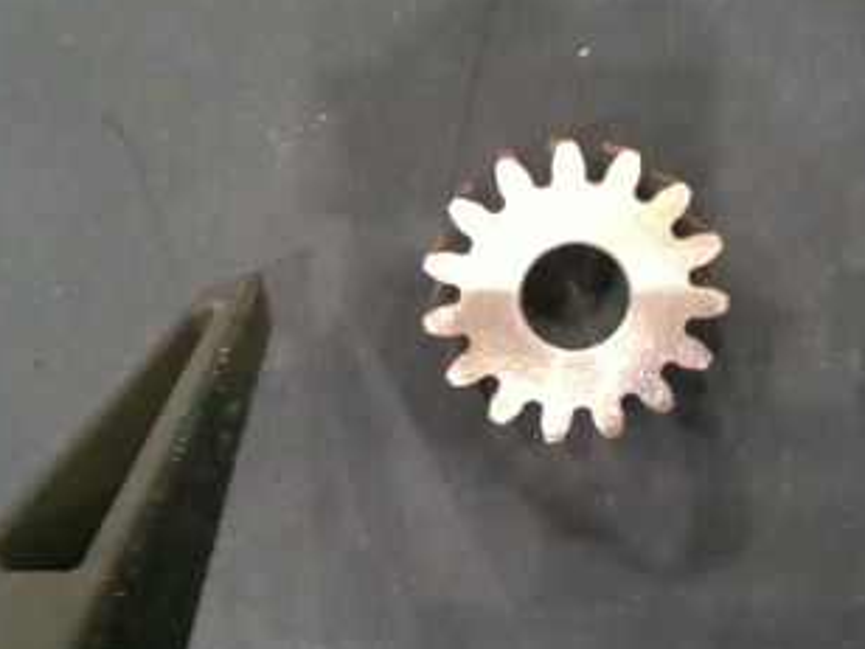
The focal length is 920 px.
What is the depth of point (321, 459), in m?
0.16
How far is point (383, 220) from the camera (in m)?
0.15
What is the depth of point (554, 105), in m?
0.14
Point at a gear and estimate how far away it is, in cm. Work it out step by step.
Location: (577, 240)
Endpoints: (575, 144), (575, 408)
Size in pixels = 408 − 144 = 264 px
True size ≈ 3.8 cm
Distance from the camera = focal length × true size / size in pixels = 920 × 3.8 / 264 = 13.2 cm
